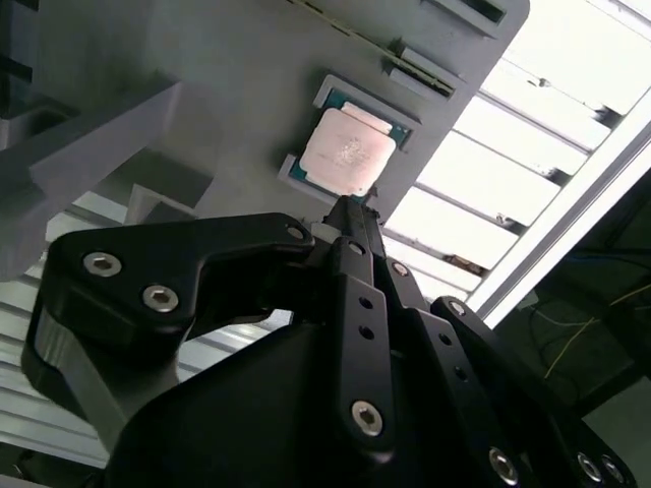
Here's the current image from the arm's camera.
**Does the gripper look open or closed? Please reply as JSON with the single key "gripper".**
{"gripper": "closed"}

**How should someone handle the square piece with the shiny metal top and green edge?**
Hold it gently by its edges and avoid touching its underside, since it looks like a delicate electronic part.

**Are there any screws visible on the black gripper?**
Yes, several silver screws can be seen on its black parts.

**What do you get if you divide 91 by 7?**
13

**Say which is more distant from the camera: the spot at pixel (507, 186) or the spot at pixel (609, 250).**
the spot at pixel (609, 250)

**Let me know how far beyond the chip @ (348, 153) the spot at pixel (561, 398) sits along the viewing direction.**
around 136.0 cm

